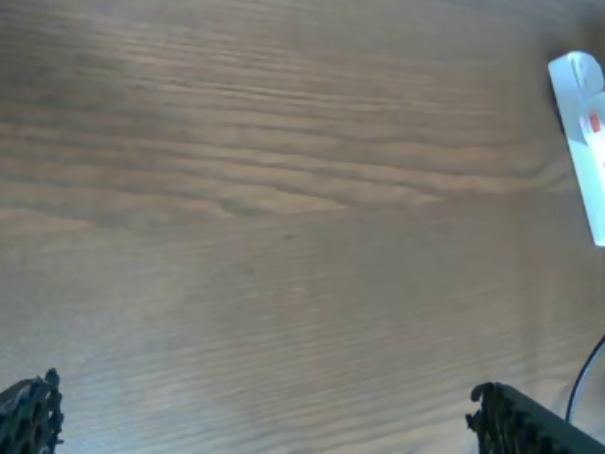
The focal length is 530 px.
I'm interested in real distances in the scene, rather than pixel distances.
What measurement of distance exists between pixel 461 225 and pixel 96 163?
0.987 ft

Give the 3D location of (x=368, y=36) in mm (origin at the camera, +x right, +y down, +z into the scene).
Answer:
(55, -160, 447)

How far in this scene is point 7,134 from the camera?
28.2cm

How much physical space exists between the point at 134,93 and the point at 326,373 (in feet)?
0.72

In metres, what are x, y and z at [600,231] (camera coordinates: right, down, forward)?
(0.305, 0.005, 0.551)

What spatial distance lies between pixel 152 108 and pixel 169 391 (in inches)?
6.82

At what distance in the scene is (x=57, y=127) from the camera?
297mm

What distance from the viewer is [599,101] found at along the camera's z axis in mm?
530

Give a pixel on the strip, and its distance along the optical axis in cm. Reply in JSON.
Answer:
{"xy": [602, 144], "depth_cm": 55.2}

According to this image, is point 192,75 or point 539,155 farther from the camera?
point 539,155

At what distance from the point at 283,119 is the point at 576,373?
36.2 cm

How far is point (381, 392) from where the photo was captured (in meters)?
0.38

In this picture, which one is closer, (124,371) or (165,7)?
(124,371)

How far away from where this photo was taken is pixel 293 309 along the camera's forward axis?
1.165ft

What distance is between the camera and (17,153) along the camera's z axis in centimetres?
28.3

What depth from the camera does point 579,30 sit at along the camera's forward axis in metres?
0.64

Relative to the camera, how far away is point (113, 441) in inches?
11.01

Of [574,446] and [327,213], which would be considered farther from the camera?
[327,213]
